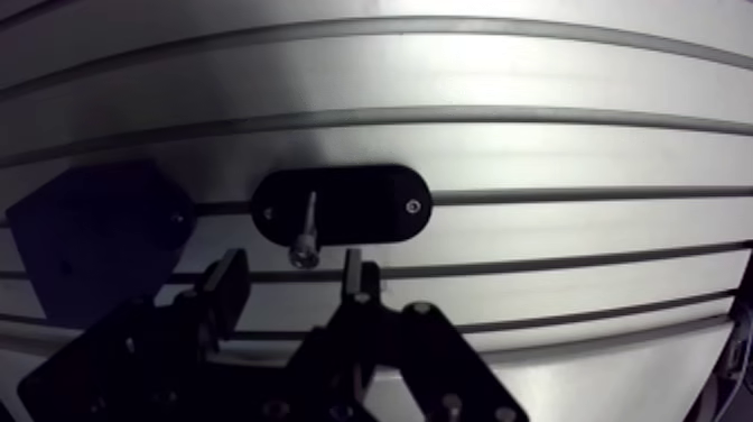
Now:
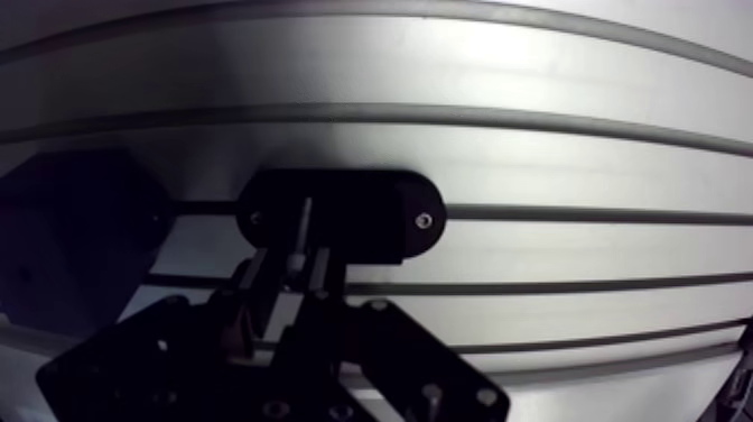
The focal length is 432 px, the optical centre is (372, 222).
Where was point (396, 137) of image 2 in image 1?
[384, 136]
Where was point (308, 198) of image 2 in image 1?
[312, 193]
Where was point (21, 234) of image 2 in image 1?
[62, 232]
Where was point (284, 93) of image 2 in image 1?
[287, 105]
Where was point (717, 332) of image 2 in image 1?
[706, 304]
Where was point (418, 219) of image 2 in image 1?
[408, 205]
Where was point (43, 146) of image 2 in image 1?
[73, 162]
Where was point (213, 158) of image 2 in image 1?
[228, 164]
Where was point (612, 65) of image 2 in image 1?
[569, 60]
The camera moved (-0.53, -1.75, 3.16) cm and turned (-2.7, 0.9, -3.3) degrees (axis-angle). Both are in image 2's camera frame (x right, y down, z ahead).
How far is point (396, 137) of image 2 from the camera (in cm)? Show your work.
In image 1: (384, 136)
Lens distortion: small
Without the rotation = (384, 136) rotated by (2.7, -0.9, 3.3) degrees = (383, 115)
Disparity in y = 115 - 137 = -22 px
Pixels from centre = 115 - 222 = -107 px
Depth = (focal length × move down - pixels from centre × move ahead) / disparity = (432 × (-1.75) - (-107) × 3.16) / (-22) = (-756 - (-338.12)) / (-22) = -417.88 / (-22) = 19.0 cm
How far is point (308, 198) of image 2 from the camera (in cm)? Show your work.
In image 1: (312, 193)
Lens distortion: small
Without the rotation = (312, 193) rotated by (2.7, -0.9, 3.3) degrees = (307, 169)
Disparity in y = 169 - 198 = -29 px
Pixels from centre = 169 - 222 = -53 px
Depth = (focal length × move down - pixels from centre × move ahead) / disparity = (432 × (-1.75) - (-53) × 3.16) / (-29) = (-756 - (-167.48)) / (-29) = -588.52 / (-29) = 20.3 cm
